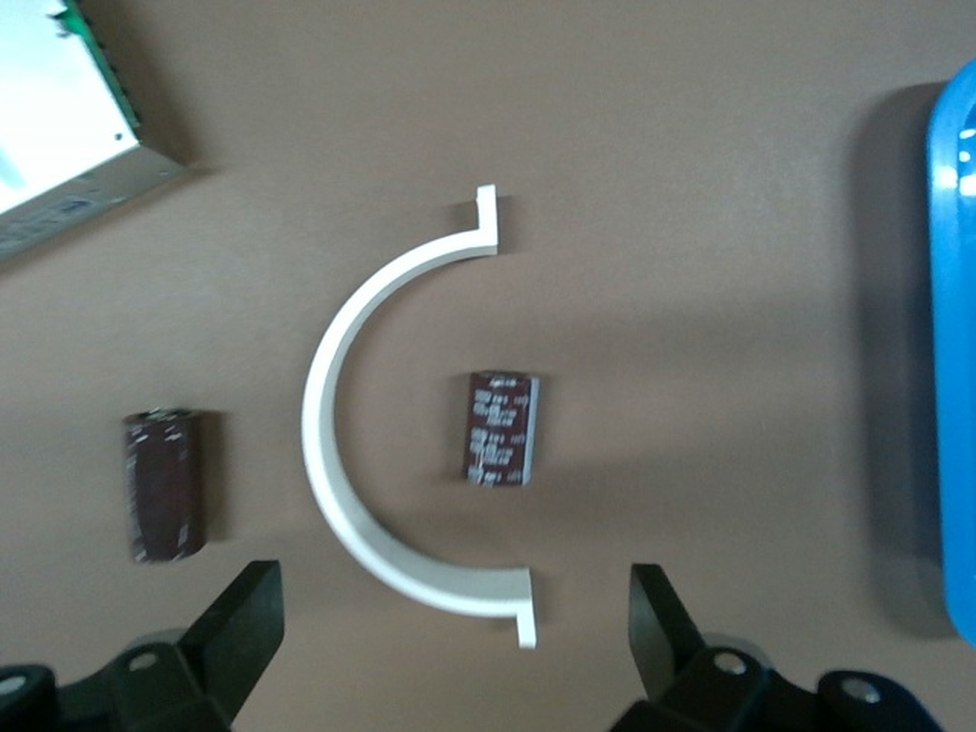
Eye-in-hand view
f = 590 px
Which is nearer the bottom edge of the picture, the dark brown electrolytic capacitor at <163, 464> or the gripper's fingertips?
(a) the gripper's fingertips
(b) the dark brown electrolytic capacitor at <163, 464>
a
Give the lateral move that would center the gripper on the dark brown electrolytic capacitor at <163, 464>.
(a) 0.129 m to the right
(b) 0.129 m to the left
b
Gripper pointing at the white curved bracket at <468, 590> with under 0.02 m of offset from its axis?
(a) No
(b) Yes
a
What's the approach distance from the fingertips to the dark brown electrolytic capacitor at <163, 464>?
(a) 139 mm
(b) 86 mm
b
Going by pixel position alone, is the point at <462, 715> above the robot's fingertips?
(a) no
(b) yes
a
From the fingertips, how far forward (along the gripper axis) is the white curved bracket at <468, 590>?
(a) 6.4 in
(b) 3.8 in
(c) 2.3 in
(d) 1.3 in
b
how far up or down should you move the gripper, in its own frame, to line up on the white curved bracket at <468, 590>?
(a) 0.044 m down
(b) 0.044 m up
a
